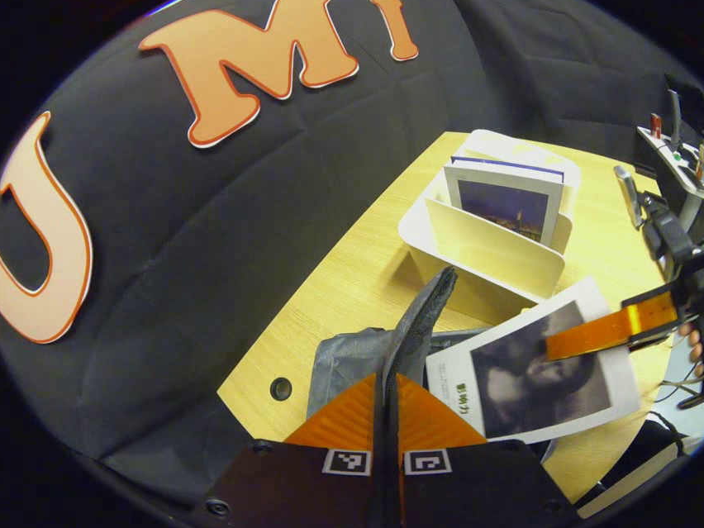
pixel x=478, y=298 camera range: 0.359 meters
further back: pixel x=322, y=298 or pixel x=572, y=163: Pixel x=322, y=298
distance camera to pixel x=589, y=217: 0.421 meters
